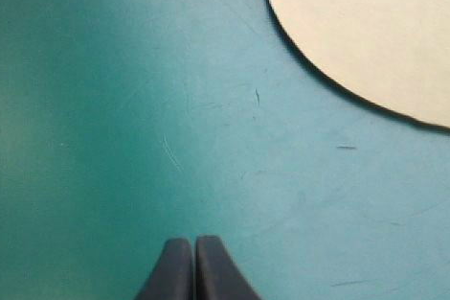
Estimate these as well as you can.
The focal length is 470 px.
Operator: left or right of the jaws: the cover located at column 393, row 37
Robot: right
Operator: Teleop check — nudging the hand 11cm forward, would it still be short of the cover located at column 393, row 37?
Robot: yes
